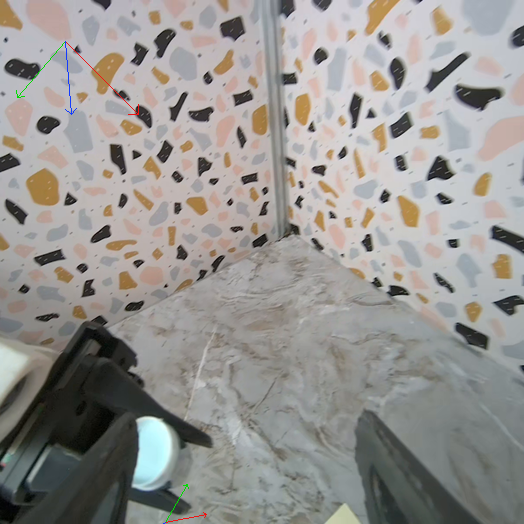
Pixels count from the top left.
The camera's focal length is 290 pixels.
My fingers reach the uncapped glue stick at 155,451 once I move 3.7 cm to the left, 3.5 cm down and 1.5 cm forward.
